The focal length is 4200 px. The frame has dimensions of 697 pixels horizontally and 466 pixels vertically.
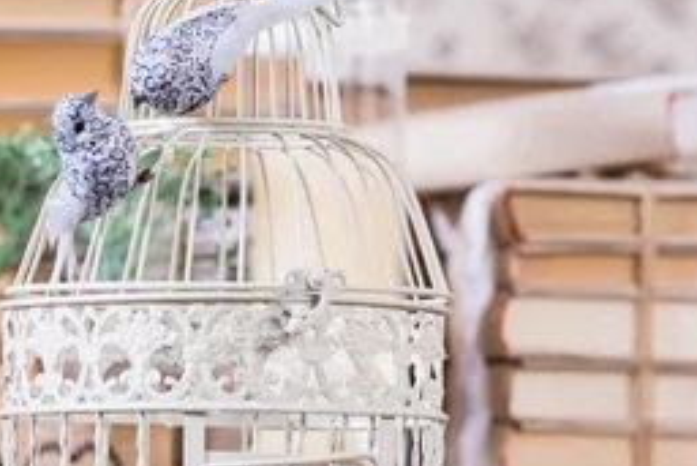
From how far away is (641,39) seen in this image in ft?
16.8

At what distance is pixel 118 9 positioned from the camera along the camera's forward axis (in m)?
3.04

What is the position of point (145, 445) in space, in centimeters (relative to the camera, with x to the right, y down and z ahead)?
(-11, 11, 219)

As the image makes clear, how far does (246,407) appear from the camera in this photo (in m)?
2.11

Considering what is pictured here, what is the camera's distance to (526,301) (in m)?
3.00

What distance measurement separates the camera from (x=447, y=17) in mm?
5181

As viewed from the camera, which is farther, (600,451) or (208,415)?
(600,451)

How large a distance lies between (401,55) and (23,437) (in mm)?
763

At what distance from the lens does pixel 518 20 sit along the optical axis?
5.18 m

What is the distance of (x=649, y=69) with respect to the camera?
16.8ft

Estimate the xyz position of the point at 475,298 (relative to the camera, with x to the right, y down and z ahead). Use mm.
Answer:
(92, 48, 3063)

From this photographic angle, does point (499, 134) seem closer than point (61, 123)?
No

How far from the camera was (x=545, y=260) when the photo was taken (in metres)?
3.02

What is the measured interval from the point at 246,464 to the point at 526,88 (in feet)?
4.59

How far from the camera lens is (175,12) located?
3122 millimetres

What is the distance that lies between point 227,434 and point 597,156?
1.13 ft

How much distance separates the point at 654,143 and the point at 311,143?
31.6 inches

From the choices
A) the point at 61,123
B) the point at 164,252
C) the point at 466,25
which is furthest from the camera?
the point at 466,25

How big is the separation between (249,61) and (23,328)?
96cm

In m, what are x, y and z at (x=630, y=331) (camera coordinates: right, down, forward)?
(0.20, 0.07, 3.04)

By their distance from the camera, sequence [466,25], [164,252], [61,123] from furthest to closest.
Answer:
[466,25]
[164,252]
[61,123]

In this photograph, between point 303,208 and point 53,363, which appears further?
point 303,208

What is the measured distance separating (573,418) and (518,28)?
2211 millimetres
